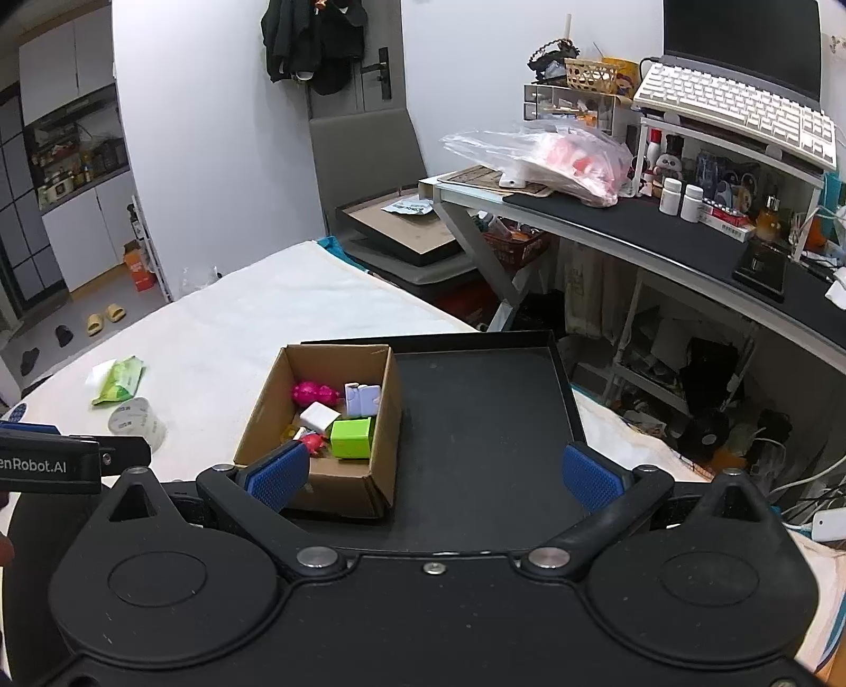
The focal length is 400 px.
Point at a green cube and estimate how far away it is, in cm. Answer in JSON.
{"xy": [351, 437], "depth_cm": 44.5}
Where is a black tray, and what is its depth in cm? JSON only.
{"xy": [476, 412], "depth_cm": 53.1}
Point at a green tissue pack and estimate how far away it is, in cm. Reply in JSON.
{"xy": [119, 385], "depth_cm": 55.6}
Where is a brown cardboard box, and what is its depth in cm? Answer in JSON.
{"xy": [264, 401], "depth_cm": 44.2}
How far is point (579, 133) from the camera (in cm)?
55.6
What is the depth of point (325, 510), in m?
0.396
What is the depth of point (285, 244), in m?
1.870
